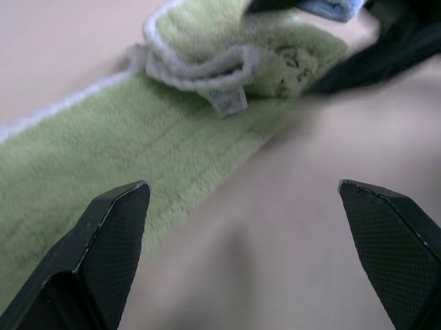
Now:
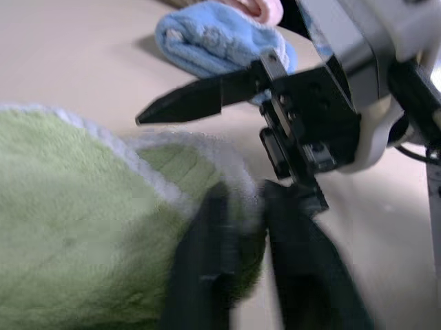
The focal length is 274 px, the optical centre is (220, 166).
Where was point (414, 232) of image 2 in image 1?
out of view
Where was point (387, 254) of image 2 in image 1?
out of view
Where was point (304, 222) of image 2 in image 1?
on the gripper
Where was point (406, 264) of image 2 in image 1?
out of view
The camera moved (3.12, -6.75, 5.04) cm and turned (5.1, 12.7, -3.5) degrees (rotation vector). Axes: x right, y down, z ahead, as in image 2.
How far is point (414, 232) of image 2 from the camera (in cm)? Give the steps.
Same point in image 1: out of view, so can't triangulate
Estimated depth ≈ 22.3 cm
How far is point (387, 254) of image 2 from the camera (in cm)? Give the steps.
Same point in image 1: out of view, so can't triangulate
Estimated depth ≈ 20.0 cm
